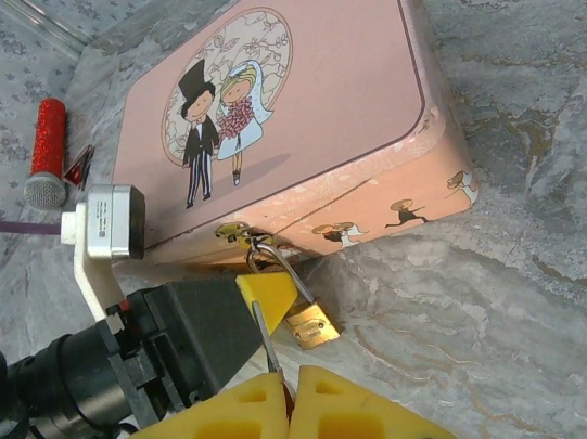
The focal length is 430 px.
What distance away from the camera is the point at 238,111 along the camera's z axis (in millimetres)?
259

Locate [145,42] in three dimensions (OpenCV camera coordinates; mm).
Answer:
(-213, -255, 610)

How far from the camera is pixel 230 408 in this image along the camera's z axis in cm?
7.3

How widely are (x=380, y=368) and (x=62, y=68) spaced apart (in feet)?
2.712

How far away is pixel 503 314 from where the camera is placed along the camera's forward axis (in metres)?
0.211

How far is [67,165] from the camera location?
2.017ft

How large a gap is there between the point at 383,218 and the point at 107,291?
6.22 inches

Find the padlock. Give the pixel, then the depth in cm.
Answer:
(311, 324), 25.7 cm

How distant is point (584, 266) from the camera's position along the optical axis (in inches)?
7.85

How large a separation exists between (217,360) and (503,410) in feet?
0.449

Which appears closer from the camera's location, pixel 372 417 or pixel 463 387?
pixel 372 417

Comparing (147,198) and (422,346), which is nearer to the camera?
(422,346)

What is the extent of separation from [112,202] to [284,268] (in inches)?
4.08

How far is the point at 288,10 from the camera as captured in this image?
0.263 m

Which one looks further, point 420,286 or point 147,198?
point 147,198

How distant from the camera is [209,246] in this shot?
26.1 cm

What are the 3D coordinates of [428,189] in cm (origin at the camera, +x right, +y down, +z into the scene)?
(6.8, -1.5, 21.7)

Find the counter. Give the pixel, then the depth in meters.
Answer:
(543, 298), 0.204 meters

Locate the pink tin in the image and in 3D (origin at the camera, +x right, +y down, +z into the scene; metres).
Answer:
(347, 70), at (0.027, -0.074, 0.215)

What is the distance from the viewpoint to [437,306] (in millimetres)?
232

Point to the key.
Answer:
(266, 340)
